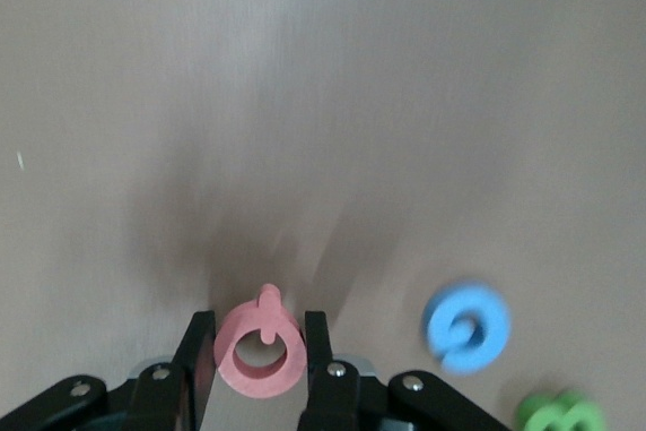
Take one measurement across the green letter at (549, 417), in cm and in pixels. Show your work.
Physical size: about 3.4 cm
Opposite edges: (515, 417), (604, 417)
Size in the image = 604 - 515 = 89 px
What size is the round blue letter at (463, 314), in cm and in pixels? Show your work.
Physical size: about 3.5 cm
Opposite edges: (453, 285), (483, 368)
Size in the image = sqrt((483 - 453)^2 + (368 - 285)^2) = 88 px
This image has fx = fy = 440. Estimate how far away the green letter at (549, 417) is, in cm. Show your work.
Distance from the camera = focal length * physical size / size in the image = 440 * 3.4 / 89 = 16.8 cm
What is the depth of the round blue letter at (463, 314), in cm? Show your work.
Distance from the camera = focal length * physical size / size in the image = 440 * 3.5 / 88 = 17.5 cm
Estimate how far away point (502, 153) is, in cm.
17.2
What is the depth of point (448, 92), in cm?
16.9
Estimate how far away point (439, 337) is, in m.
0.171
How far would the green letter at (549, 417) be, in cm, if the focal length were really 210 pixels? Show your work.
Distance from the camera = focal length * physical size / size in the image = 210 * 3.4 / 89 = 8.0 cm
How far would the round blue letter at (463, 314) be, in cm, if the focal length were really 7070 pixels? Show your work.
Distance from the camera = focal length * physical size / size in the image = 7070 * 3.5 / 88 = 281.2 cm
